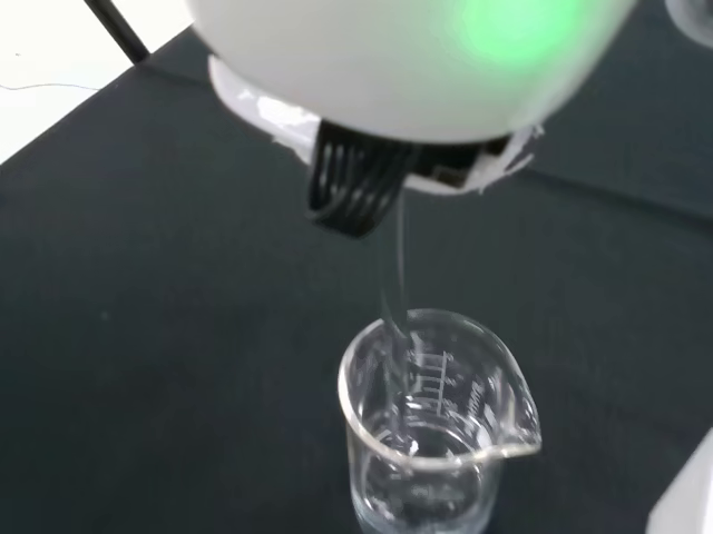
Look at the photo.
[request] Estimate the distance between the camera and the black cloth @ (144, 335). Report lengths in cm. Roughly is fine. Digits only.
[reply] 38
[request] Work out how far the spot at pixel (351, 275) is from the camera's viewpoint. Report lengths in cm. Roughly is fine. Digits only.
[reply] 41
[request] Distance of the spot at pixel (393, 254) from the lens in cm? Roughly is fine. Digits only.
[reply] 42
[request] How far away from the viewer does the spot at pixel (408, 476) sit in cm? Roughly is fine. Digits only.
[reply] 23
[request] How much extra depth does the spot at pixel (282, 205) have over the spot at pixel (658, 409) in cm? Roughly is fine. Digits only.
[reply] 11
